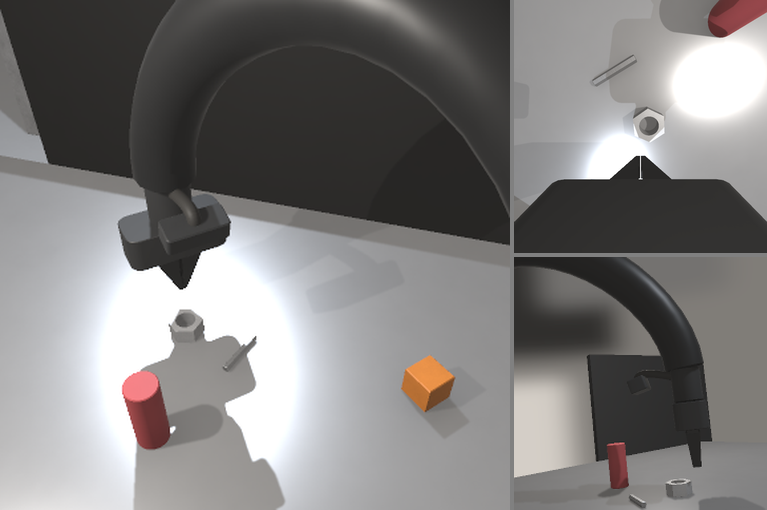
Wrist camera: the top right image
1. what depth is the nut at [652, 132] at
17.3 cm
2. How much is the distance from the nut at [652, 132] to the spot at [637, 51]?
10.3 cm
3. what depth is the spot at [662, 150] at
19.4 cm
